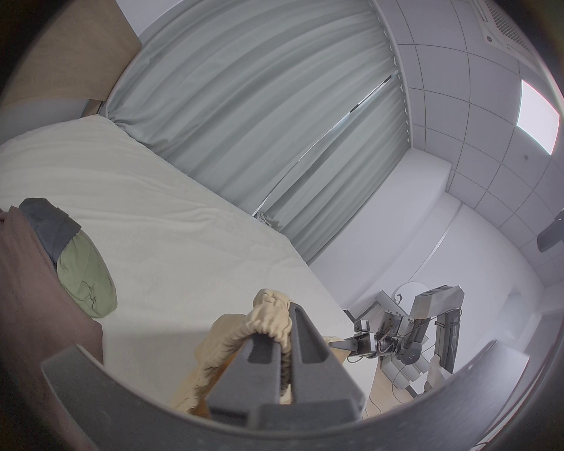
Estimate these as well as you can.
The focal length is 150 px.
**Question:** As seen in the photo, which lies farther from the camera: the surface at <349, 112> or the surface at <239, 283>?
**Answer:** the surface at <349, 112>

**Question:** What's the distance to the surface at <344, 116> from the camera position?
**Answer:** 1.20 meters

**Question:** So which is further, the surface at <359, 116> or the surface at <419, 234>?
**Answer:** the surface at <419, 234>

